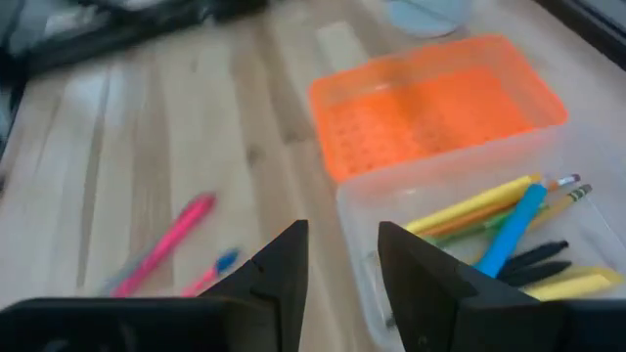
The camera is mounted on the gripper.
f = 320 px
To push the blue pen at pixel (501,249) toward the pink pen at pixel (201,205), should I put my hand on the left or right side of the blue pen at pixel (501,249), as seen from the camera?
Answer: right
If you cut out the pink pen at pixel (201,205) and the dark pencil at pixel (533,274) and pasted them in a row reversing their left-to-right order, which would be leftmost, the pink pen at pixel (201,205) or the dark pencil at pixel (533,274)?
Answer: the dark pencil
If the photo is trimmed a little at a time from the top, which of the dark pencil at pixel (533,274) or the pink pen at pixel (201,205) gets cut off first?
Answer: the pink pen
